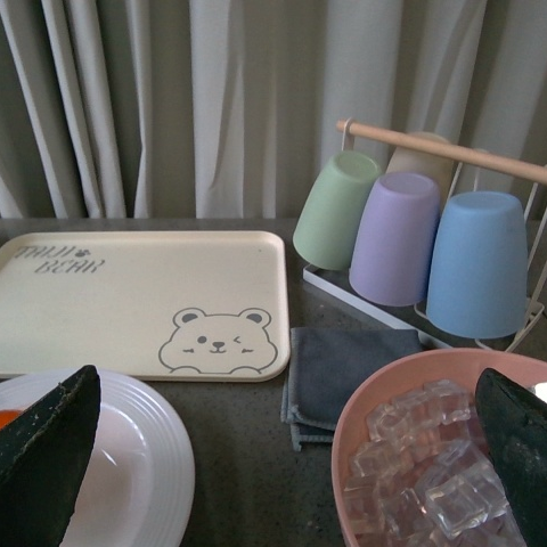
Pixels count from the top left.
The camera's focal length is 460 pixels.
* **the plate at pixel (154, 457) left-right offset from the gripper axis (centimeters; use signs: + is right):** -7.7
* **the plate up/down from approach axis (gripper frame) (centimeters; positive means down):** +20.2
* **gap fingertips the folded grey cloth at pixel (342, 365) (centimeters):** 31.8
* **the plate approach depth from the jaw tips (centimeters):** 13.9
